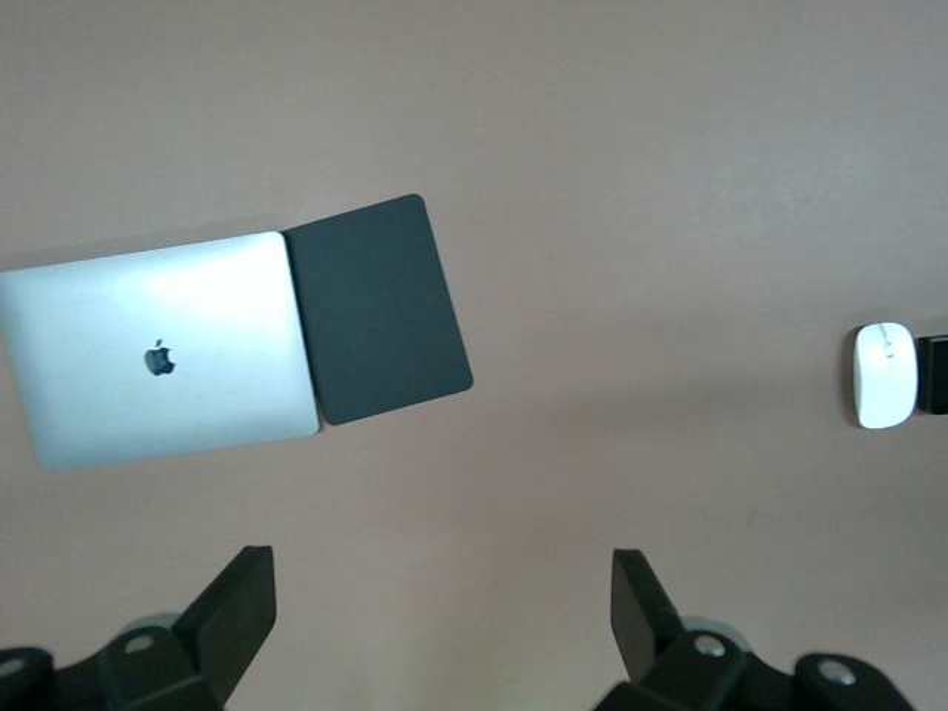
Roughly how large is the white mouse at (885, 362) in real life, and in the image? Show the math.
Actual size ≈ 11.0 cm
Opposite edges: (885, 323), (885, 427)
Apparent size = 427 − 323 = 104 px
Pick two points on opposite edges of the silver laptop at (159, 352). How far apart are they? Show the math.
Actual size ≈ 29.6 cm
Opposite edges: (16, 374), (300, 331)
Apparent size = √((300 − 16)² + (374 − 331)²) = 287 px
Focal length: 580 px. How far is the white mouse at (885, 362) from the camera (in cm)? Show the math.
Distance from the camera = focal length × actual size / apparent size = 580 × 11.0 / 104 = 61.3 cm
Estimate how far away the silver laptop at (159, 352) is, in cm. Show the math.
Distance from the camera = focal length × actual size / apparent size = 580 × 29.6 / 287 = 59.8 cm
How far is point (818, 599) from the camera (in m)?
0.642
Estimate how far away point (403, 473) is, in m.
0.614
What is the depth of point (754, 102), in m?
0.569
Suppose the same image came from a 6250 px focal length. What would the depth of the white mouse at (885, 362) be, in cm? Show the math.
Distance from the camera = focal length × actual size / apparent size = 6250 × 11.0 / 104 = 661.1 cm
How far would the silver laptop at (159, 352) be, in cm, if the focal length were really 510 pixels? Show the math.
Distance from the camera = focal length × actual size / apparent size = 510 × 29.6 / 287 = 52.6 cm
